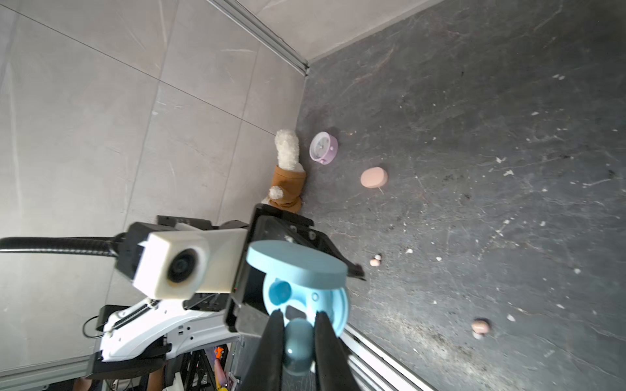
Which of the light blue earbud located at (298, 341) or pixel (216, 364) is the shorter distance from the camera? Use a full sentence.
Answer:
The light blue earbud located at (298, 341) is closer to the camera.
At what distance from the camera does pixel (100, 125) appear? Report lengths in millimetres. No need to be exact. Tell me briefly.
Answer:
Approximately 546 mm.
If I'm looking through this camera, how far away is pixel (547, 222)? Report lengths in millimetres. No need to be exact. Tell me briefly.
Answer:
Estimated at 307 mm.
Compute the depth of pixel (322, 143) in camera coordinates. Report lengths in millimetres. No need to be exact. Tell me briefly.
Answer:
655 mm from the camera.
